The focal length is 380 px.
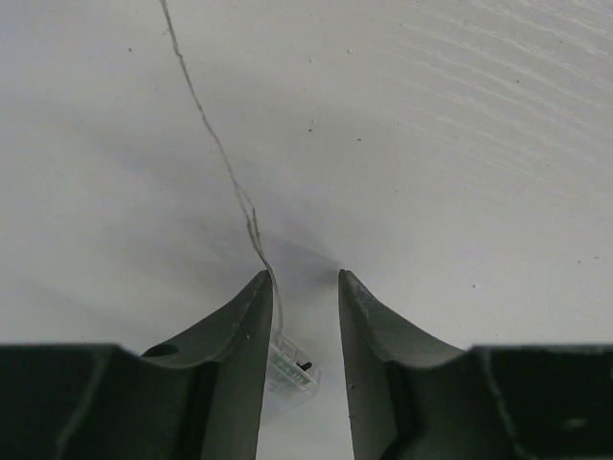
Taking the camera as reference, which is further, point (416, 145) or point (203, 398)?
point (416, 145)

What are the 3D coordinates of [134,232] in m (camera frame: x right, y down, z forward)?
(-0.080, 0.000, 0.169)

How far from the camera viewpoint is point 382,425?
0.064 meters

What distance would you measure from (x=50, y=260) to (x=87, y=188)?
2.15 inches

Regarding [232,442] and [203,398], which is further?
[232,442]

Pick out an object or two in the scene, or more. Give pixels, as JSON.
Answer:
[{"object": "small clear plastic box", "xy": [292, 368]}, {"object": "thin wire", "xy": [222, 158]}]

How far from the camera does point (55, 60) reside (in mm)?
141

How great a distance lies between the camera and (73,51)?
0.138 m

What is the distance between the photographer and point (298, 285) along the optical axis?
162 mm

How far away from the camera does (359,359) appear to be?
82mm

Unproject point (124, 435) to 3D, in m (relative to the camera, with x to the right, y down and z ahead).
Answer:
(-0.018, 0.020, 0.036)

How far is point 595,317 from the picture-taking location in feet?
0.458

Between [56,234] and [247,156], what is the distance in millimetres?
111

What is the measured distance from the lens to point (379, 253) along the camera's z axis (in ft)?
0.482

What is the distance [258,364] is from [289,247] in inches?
2.54

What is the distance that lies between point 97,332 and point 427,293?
0.178 metres

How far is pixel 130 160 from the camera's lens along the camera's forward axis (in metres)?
0.153

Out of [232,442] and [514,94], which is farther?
[514,94]
